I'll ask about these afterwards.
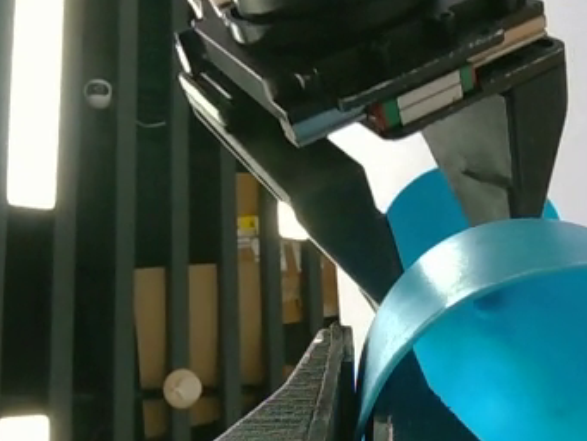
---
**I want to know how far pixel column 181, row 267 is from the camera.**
approx. 9.2 feet

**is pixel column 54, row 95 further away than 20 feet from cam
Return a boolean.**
false

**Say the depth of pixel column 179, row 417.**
approx. 8.9 feet

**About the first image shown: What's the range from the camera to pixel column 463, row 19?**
approx. 0.6 feet

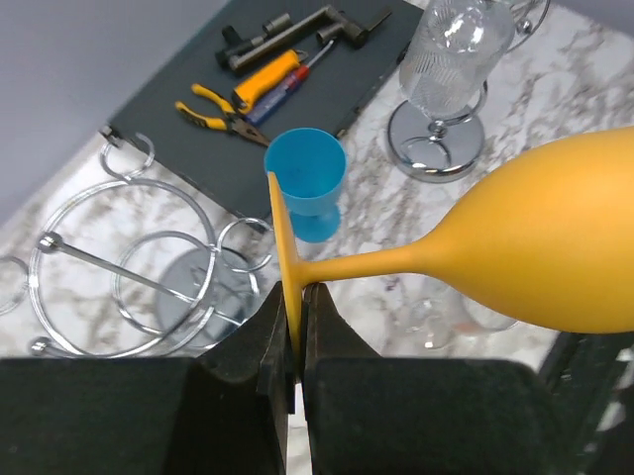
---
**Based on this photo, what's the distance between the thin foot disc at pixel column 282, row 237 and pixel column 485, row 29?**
approx. 0.8 feet

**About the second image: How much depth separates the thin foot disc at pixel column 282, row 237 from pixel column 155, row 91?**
approx. 1.5 feet

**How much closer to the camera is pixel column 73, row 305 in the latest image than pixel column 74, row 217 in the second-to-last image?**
7.0 feet

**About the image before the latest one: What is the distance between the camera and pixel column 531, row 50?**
approx. 0.6 feet

